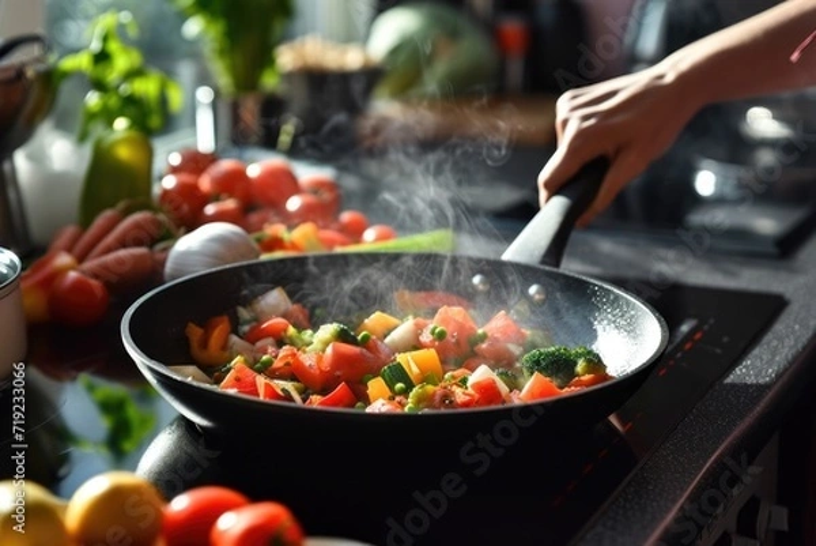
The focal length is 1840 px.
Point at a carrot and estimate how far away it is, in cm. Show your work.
Pixel: (131, 233)
Endpoints: (86, 256), (161, 219)
Apparent span = sqrt((161 - 86)^2 + (256 - 219)^2) = 84 px
True span ≈ 5.3 cm
Depth = focal length * true span / apparent span = 1840 * 5.3 / 84 = 116.1 cm
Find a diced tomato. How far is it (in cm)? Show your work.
Pixel: (348, 362)
Endpoints: (321, 361), (384, 364)
Apparent span = sqrt((384 - 321)^2 + (364 - 361)^2) = 63 px
True span ≈ 3.2 cm
Depth = focal length * true span / apparent span = 1840 * 3.2 / 63 = 93.5 cm
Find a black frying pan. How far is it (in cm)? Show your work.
Pixel: (374, 287)
Endpoints: (129, 353), (652, 312)
Apparent span = sqrt((652 - 129)^2 + (353 - 312)^2) = 525 px
True span ≈ 28.8 cm
Depth = focal length * true span / apparent span = 1840 * 28.8 / 525 = 100.9 cm
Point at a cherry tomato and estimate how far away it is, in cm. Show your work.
Pixel: (78, 300)
Endpoints: (49, 294), (108, 304)
Apparent span = sqrt((108 - 49)^2 + (304 - 294)^2) = 60 px
True span ≈ 3.6 cm
Depth = focal length * true span / apparent span = 1840 * 3.6 / 60 = 110.4 cm
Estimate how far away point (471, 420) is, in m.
0.826
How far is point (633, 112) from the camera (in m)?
1.103
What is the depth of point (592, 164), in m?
1.099
